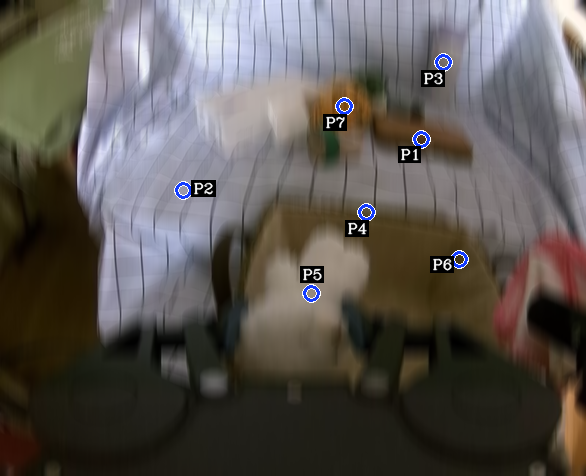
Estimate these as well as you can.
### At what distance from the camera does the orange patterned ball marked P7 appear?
33.6 centimeters

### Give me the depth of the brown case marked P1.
32.7 centimeters

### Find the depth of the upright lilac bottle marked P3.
37.3 centimeters

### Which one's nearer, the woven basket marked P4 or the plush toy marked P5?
the plush toy

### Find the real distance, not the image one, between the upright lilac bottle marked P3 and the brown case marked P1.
22.3 centimeters

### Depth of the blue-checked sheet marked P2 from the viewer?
29.7 centimeters

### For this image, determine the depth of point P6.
26.3 centimeters

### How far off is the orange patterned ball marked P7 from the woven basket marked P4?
16.7 centimeters

